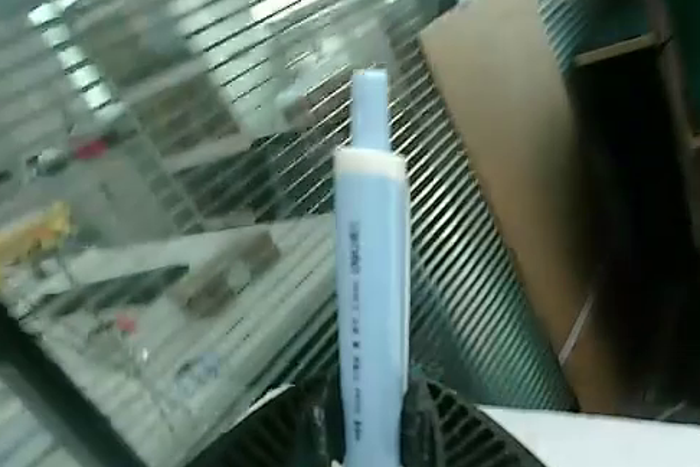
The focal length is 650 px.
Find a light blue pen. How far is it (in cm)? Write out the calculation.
Position in the image: (366, 296)
Opposite edges: (340, 355), (408, 353)
Size in the image = √((408 − 340)² + (355 − 353)²) = 68 px
Actual size ≈ 1.4 cm
Distance from the camera = focal length × actual size ÷ size in the image = 650 × 1.4 ÷ 68 = 13.4 cm
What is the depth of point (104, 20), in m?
0.747
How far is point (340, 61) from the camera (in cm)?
103.0
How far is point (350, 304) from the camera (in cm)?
12.8
